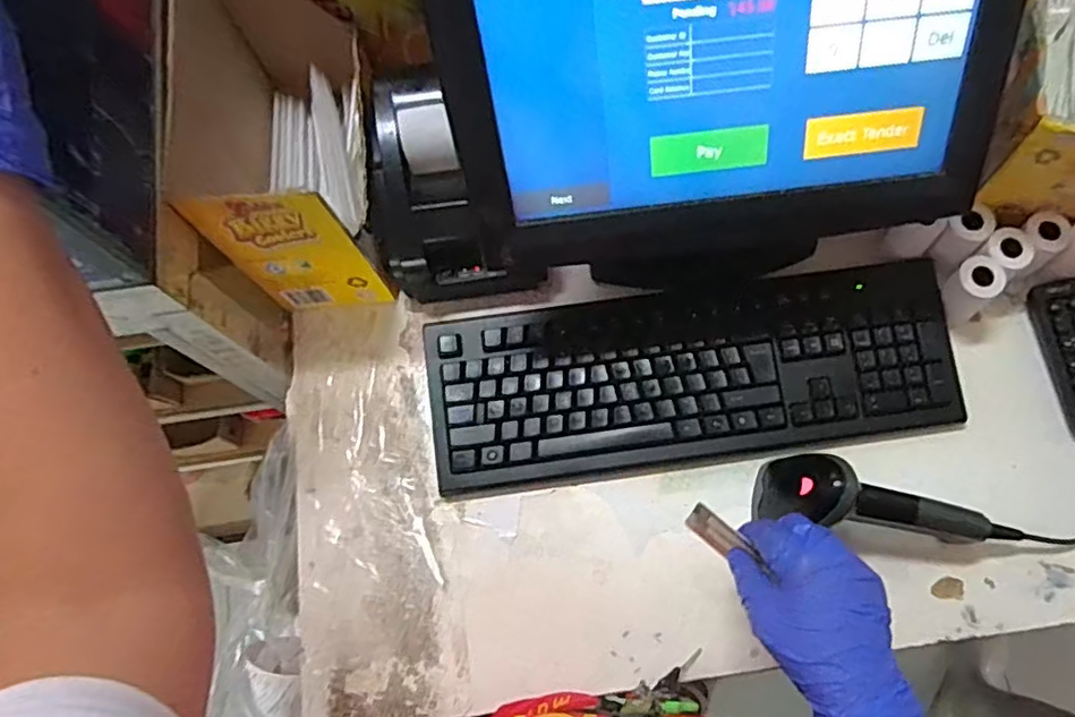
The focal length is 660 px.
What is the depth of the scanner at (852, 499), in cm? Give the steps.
Edges: (751, 501), (1026, 536)
True size ≈ 21.6 cm
Size in pixels = √((1026 − 751)² + (536 − 501)²) = 277 px
Distance from the camera = focal length × true size / size in pixels = 660 × 21.6 / 277 = 51.5 cm
